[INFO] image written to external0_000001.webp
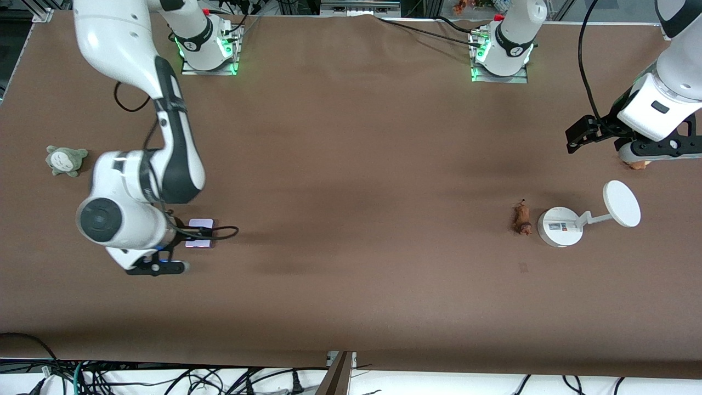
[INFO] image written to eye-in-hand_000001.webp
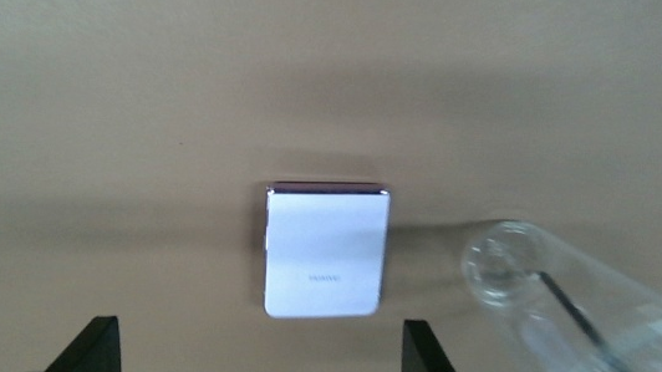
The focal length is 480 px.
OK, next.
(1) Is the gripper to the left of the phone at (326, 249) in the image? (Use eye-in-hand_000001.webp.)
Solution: yes
